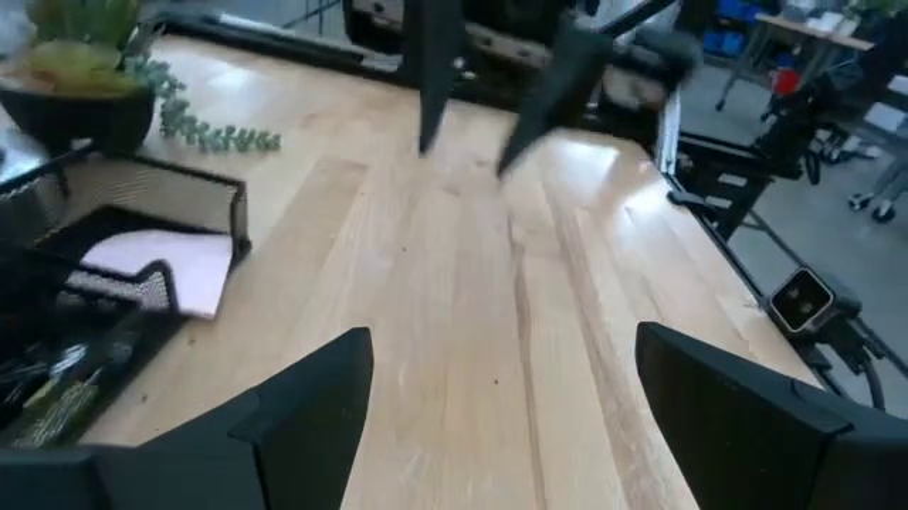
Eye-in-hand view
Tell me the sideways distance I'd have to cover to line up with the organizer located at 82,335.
18.8 cm to the left.
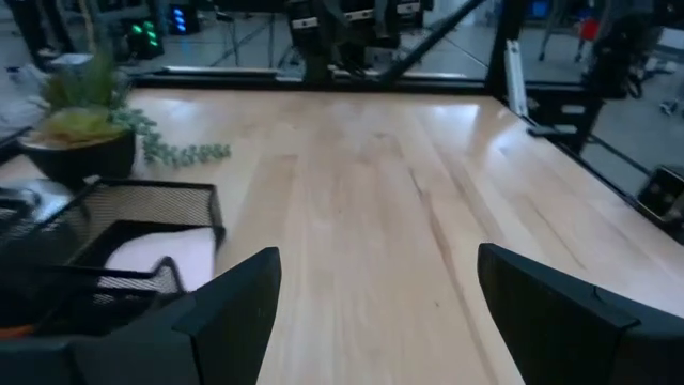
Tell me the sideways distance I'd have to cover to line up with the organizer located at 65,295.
17.7 cm to the left.
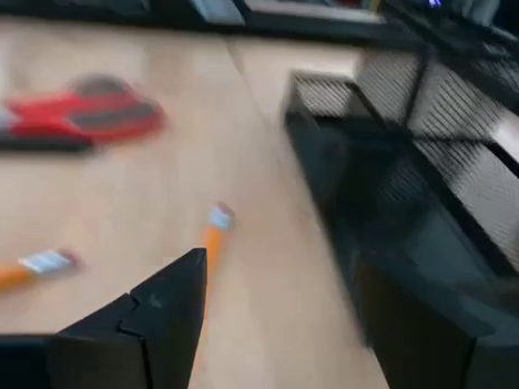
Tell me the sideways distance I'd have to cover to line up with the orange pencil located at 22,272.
11.0 cm to the left.
